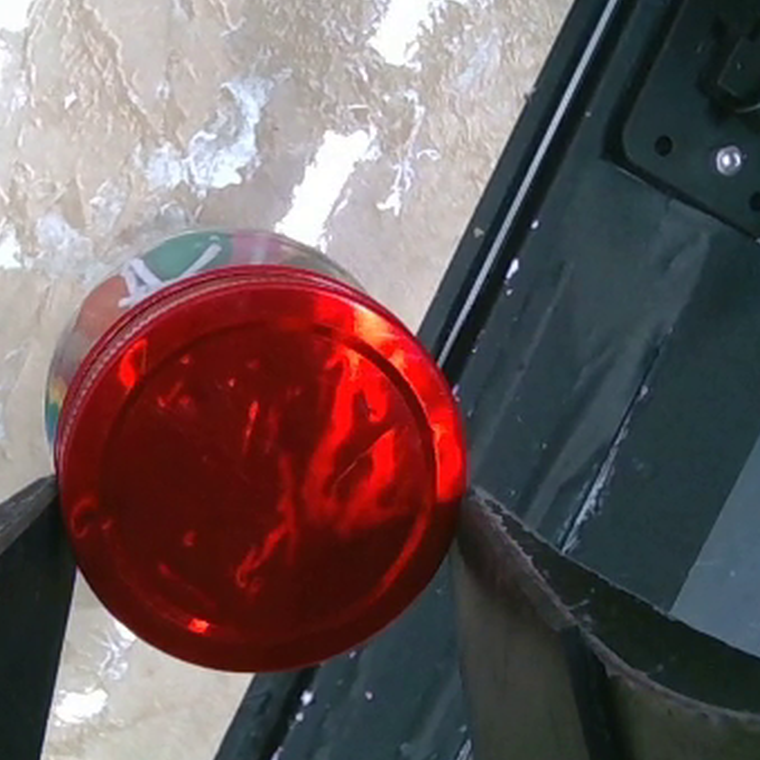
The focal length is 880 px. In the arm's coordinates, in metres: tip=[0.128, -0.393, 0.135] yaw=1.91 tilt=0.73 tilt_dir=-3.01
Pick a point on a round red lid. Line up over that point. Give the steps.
Round red lid: at (263, 449)
Going straight down, the gripper lands at: (262, 501)
Error right in the image: about -0.002 m
Error up in the image: about 0.012 m
Image right, in the arm's axes = (cos(yaw), sin(yaw)) = (cos(1.91), sin(1.91)) = (-0.333, 0.943)
Image up, in the arm's axes = (-sin(yaw), cos(yaw)) = (-0.943, -0.333)
Move = error right * image right + error up * image up = -0.002 * (-0.333, 0.943) + 0.012 * (-0.943, -0.333) = (-0.011, -0.006) m
Goal = tip + move = (0.128, -0.393) + (-0.011, -0.006) = (0.117, -0.399) m
Length of the move = sqrt((-0.011)^2 + (-0.006)^2) = 0.013 m
Already lined up (within 0.02 m)? 0.013 < 0.02, so yes
